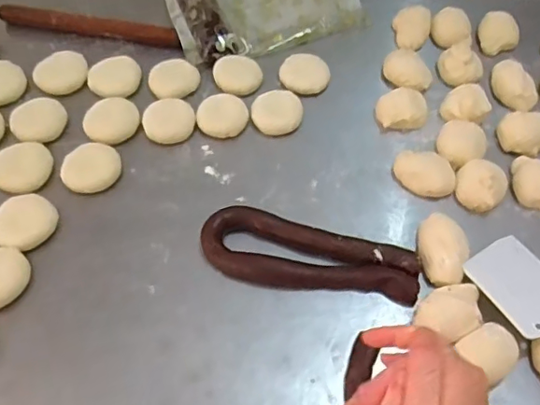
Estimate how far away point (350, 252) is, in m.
0.604
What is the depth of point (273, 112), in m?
0.724
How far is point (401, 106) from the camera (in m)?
0.723
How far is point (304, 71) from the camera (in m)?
0.767
